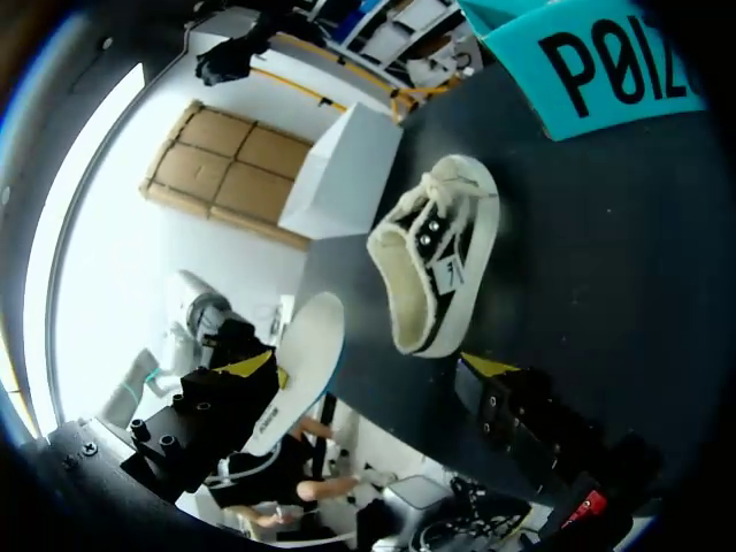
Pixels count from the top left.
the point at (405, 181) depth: 0.45 m.
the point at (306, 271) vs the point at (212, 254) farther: The point at (212, 254).
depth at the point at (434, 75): 1.69 m.
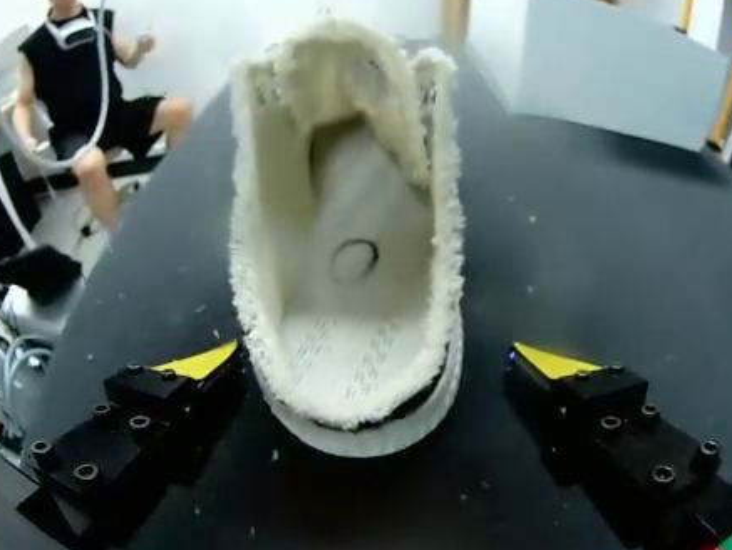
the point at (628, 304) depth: 0.16 m.
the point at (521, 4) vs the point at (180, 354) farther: The point at (521, 4).
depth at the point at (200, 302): 0.17 m.
